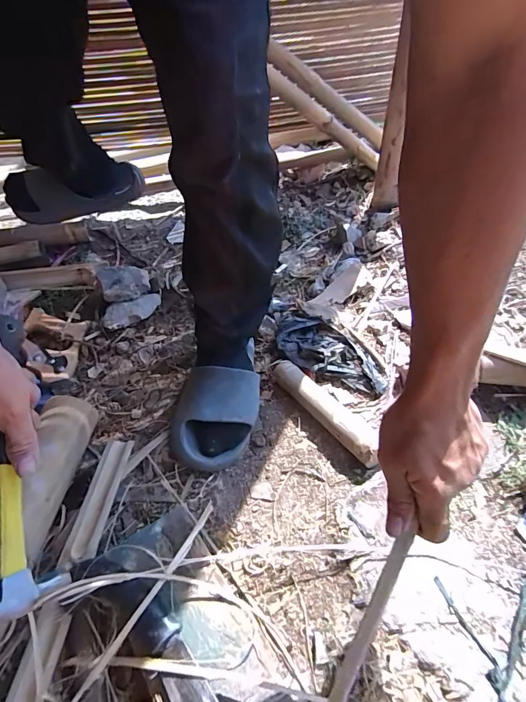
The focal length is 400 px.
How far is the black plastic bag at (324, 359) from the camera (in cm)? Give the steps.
Edge pixels: (274, 338), (388, 382)
Real size ≈ 20.9 cm
Size in pixels = √((388 − 274)² + (382 − 338)²) = 122 px
Depth = focal length × real size ÷ size in pixels = 400 × 20.9 ÷ 122 = 68.5 cm
